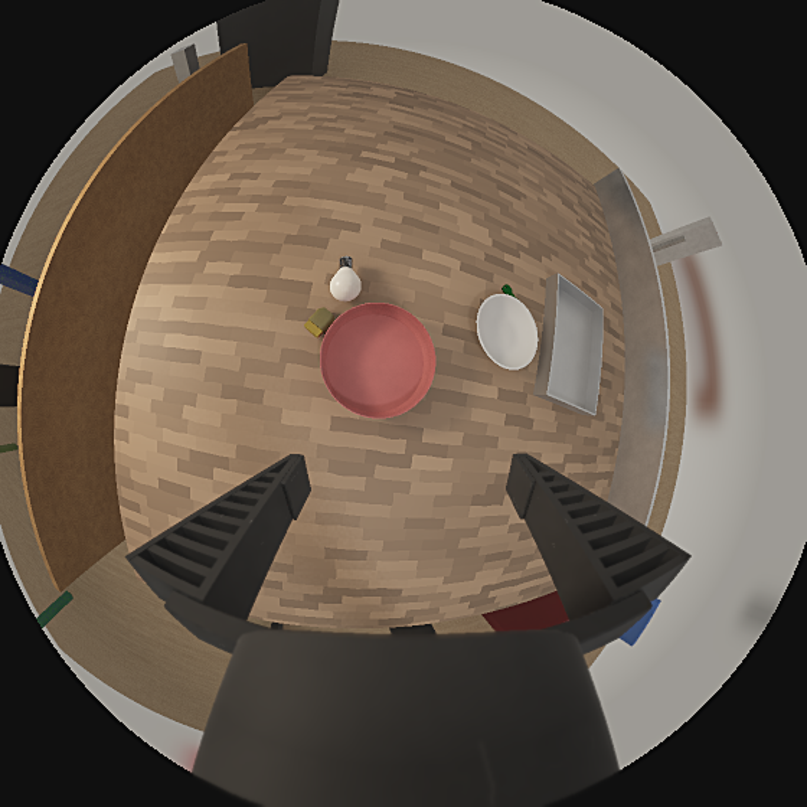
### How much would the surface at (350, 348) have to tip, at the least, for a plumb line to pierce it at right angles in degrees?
0

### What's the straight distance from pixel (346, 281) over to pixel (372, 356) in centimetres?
9.5

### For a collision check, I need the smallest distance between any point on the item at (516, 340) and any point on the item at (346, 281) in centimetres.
15.5

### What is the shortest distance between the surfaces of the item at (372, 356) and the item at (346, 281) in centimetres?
1.6

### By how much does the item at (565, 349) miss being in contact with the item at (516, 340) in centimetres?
2.9

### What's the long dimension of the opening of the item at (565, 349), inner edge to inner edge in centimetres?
21.5

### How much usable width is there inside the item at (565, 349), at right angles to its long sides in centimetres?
13.7

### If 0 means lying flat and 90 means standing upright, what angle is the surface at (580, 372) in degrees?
0

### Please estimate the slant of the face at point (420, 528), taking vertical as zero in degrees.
90

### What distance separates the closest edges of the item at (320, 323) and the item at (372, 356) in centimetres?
0.7

